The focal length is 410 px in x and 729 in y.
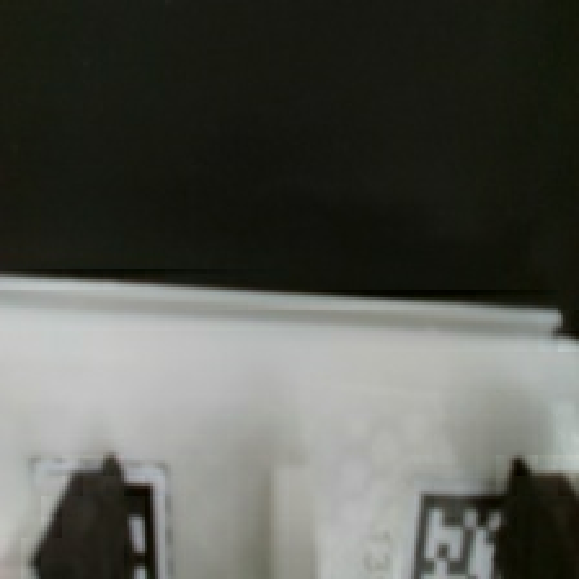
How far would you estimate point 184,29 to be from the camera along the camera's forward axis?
0.07m

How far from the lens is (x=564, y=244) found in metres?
0.08

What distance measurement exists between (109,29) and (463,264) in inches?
2.80

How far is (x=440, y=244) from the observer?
0.269 feet

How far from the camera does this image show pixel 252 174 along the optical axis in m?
0.08

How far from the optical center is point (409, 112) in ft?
0.25

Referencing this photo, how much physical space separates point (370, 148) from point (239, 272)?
0.03 meters

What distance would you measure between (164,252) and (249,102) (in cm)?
2.4

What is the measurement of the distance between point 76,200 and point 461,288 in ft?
0.25

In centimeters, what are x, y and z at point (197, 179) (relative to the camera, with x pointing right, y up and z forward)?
(-1.8, 1.1, 7.8)

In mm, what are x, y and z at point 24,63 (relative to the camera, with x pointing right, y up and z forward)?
(-47, 22, 72)

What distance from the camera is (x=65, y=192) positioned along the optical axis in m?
0.08

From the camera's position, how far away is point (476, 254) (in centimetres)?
8.2

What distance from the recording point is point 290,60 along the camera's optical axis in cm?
7.4

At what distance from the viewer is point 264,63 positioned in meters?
0.07

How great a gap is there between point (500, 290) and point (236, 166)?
5.5 centimetres

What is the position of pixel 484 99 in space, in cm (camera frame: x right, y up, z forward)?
(3.5, 1.9, 7.6)
